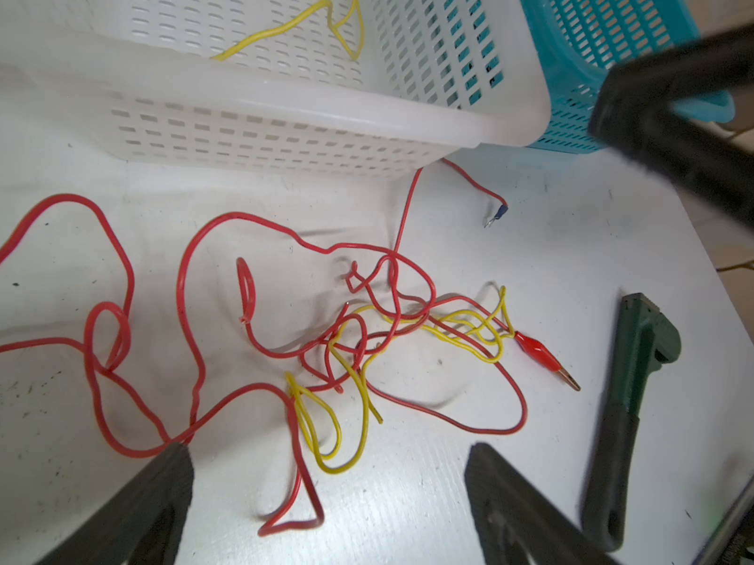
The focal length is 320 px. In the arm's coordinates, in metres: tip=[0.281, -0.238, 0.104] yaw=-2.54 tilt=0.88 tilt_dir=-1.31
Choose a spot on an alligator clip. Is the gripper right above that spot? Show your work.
Alligator clip: at (540, 352)
Spot straight below the gripper: (264, 438)
Gap right in the picture ≈ 0.214 m
Gap up in the picture ≈ 0.052 m
Picture right, in the arm's axes = (cos(yaw), sin(yaw)) = (cos(-2.54), sin(-2.54)) = (-0.824, -0.566)
Picture up, in the arm's axes = (-sin(yaw), cos(yaw)) = (0.566, -0.824)
Move = gap right × picture right + gap up × picture up = 0.214 × (-0.824, -0.566) + 0.052 × (0.566, -0.824) = (-0.147, -0.164) m
Target = tip + move = (0.281, -0.238) + (-0.147, -0.164) = (0.134, -0.402) m
Length of the move = √((-0.147)² + (-0.164)²) = 0.220 m
Lined up (within 0.02 m)? 0.220 ≥ 0.02, so no
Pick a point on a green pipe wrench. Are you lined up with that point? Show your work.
Green pipe wrench: at (628, 391)
Spot straight below the gripper: (264, 438)
Gap right in the picture ≈ 0.315 m
Gap up in the picture ≈ 0.024 m
Picture right, in the arm's axes = (cos(yaw), sin(yaw)) = (cos(-2.54), sin(-2.54)) = (-0.824, -0.566)
Picture up, in the arm's axes = (-sin(yaw), cos(yaw)) = (0.566, -0.824)
Move = gap right × picture right + gap up × picture up = 0.315 × (-0.824, -0.566) + 0.024 × (0.566, -0.824) = (-0.246, -0.198) m
Target = tip + move = (0.281, -0.238) + (-0.246, -0.198) = (0.035, -0.436) m
Length of the move = √((-0.246)² + (-0.198)²) = 0.316 m
Lined up (within 0.02 m)? 0.316 ≥ 0.02, so no
